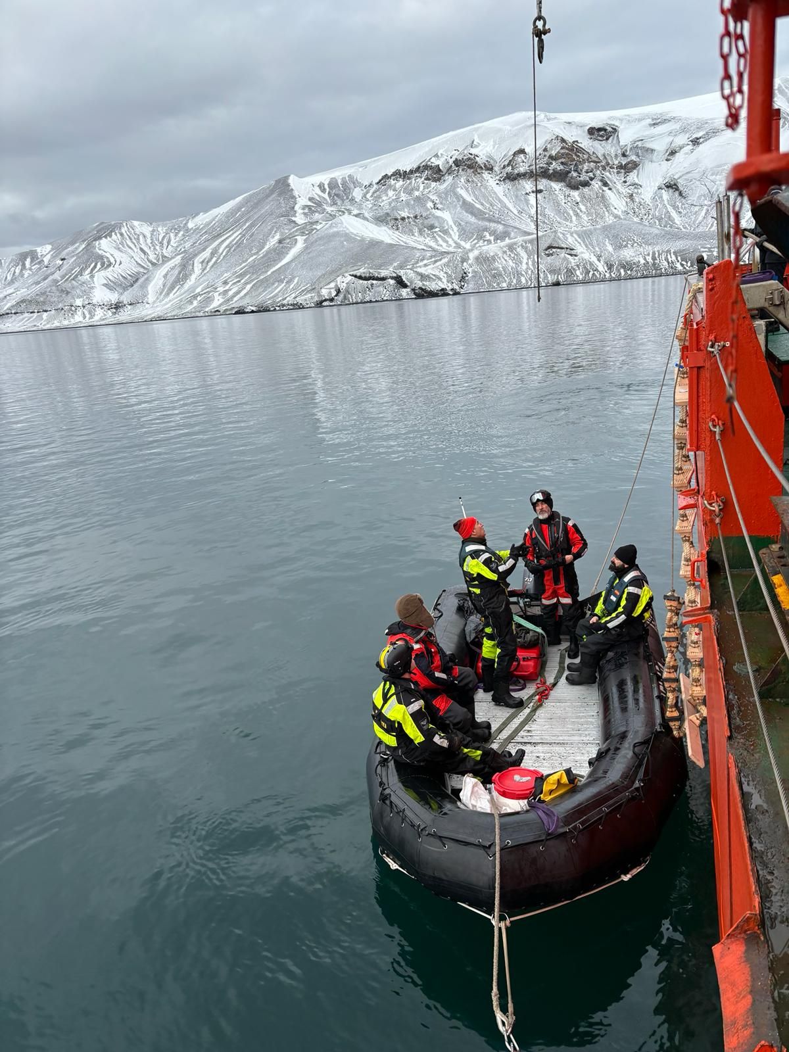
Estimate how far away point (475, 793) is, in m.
5.922
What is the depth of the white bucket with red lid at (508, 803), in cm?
578.5
